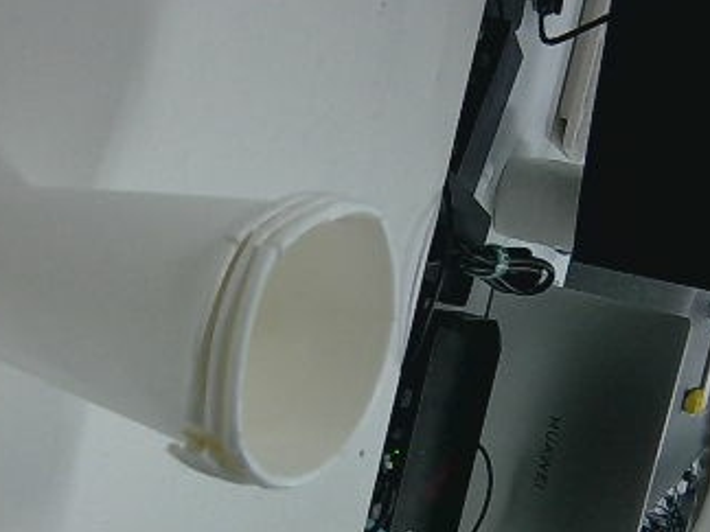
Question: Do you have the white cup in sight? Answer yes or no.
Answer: Yes

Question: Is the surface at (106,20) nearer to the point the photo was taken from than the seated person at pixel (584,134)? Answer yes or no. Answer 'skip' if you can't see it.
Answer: skip

